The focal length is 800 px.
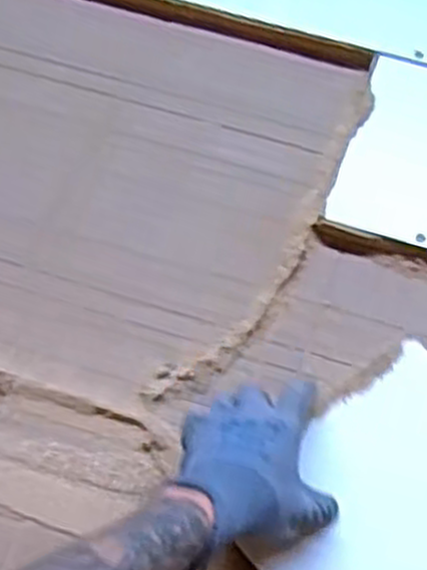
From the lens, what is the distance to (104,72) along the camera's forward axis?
3.087ft

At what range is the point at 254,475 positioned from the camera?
54.0 centimetres

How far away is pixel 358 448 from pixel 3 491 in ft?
0.99

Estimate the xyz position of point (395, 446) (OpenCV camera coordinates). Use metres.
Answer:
(0.152, 0.134, 0.646)

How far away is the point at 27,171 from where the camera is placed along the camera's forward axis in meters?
0.88

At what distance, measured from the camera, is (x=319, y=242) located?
79.3 cm

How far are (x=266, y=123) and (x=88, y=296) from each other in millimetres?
272

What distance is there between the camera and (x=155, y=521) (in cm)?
48.0

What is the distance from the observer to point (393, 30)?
92.1 cm

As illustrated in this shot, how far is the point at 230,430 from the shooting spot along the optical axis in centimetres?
57.7

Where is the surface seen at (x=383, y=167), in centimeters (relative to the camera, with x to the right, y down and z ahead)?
(17.5, -11.9, 82.6)

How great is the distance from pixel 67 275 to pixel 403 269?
328 millimetres

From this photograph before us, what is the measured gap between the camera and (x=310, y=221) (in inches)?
31.62

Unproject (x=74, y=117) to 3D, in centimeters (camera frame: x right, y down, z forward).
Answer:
(-14.5, -17.4, 91.2)

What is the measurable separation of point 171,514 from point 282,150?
1.586 feet

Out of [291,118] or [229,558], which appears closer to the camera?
[229,558]

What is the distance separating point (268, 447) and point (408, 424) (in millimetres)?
154

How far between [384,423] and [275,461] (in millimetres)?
136

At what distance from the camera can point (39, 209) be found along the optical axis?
856 millimetres
